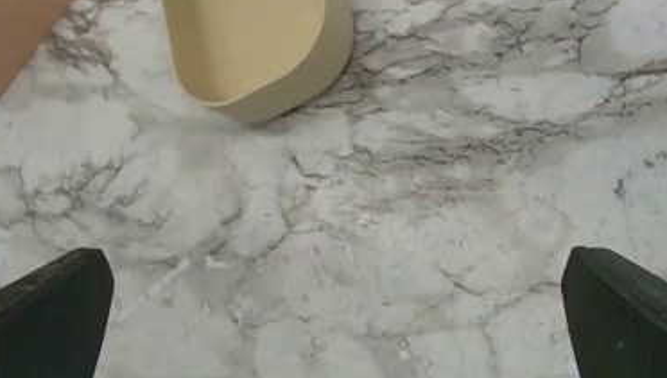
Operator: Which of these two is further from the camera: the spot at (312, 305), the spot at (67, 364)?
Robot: The spot at (312, 305)
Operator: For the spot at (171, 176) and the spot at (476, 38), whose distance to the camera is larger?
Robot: The spot at (171, 176)
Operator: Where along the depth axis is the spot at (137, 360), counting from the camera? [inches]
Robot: About 18.4 inches
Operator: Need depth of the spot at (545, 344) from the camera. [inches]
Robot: About 13.9 inches
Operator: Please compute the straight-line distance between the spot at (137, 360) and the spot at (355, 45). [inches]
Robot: About 8.9 inches
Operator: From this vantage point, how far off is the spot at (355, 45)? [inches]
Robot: About 17.3 inches
